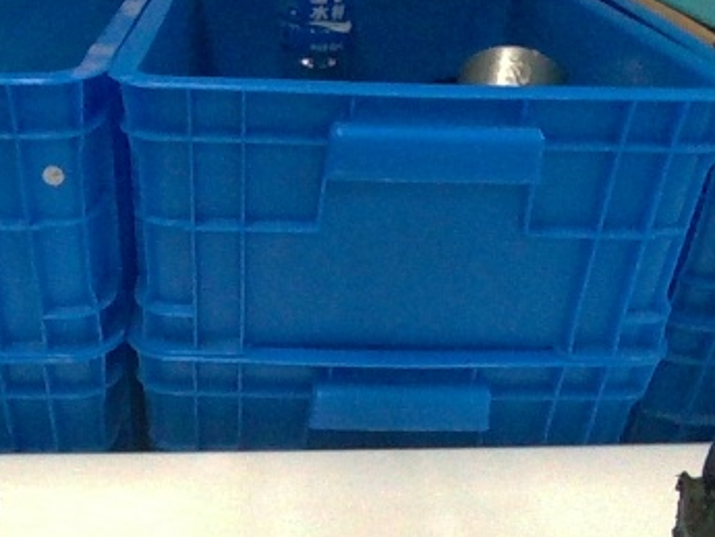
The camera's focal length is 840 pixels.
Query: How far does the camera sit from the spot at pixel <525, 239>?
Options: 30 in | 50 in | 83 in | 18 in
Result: 18 in
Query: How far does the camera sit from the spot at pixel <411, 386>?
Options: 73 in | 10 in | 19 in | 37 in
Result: 19 in
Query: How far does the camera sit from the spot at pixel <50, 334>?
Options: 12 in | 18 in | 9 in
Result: 18 in
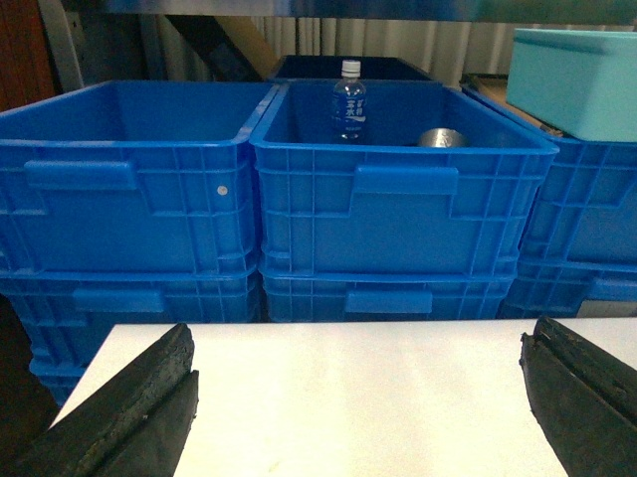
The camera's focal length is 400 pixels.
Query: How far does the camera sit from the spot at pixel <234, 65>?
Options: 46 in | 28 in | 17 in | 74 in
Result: 46 in
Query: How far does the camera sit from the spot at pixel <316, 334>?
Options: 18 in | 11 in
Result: 18 in
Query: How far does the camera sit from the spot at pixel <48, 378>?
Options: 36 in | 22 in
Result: 22 in
